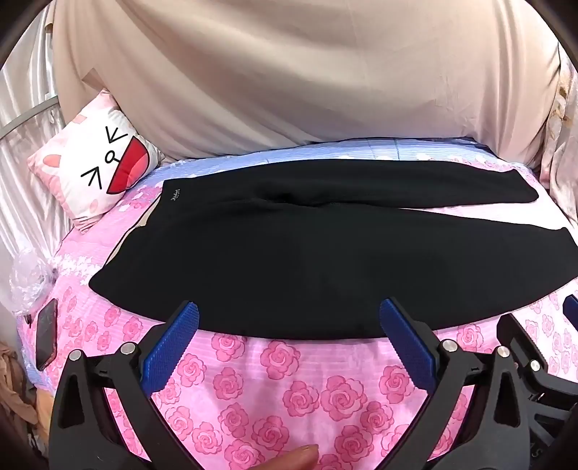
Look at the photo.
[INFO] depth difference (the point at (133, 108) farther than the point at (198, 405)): 31.6 cm
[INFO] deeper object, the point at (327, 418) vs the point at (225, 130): The point at (225, 130)
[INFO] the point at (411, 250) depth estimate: 22.1 cm
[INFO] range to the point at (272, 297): 21.2 cm
